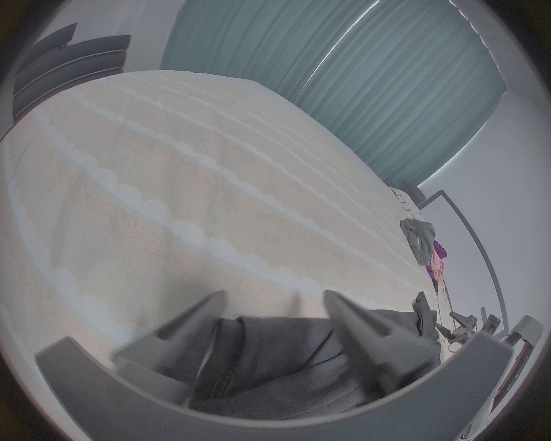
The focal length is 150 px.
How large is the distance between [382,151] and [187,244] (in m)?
1.812

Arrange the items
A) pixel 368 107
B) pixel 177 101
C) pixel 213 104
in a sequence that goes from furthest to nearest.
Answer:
pixel 368 107 > pixel 213 104 > pixel 177 101

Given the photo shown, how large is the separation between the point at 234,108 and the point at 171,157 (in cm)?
24.1

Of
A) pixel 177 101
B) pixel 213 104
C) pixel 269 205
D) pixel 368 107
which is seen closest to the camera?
pixel 269 205

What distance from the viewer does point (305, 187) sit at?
226 millimetres

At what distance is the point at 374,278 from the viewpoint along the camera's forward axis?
0.195 meters

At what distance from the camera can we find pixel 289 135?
13.41 inches

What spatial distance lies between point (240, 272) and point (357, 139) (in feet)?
5.414

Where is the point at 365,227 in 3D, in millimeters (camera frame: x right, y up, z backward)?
(184, -14, -276)

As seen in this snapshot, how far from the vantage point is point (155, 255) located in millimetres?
78

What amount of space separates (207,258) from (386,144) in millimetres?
1805

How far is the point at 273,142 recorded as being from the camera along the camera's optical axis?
0.861 feet

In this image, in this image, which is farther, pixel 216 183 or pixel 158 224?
pixel 216 183

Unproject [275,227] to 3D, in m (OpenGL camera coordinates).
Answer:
(0.001, -0.007, -0.149)

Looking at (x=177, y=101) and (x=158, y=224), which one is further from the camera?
(x=177, y=101)

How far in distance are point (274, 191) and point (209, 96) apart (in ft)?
0.958

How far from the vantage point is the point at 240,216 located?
0.436 feet

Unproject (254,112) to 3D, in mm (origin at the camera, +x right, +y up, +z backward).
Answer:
(-51, 266, -318)

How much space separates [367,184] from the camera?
545mm

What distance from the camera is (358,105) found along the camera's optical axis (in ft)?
3.339

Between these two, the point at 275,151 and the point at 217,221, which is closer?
the point at 217,221

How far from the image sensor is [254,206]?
14.8 cm

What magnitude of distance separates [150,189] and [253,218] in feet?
0.306
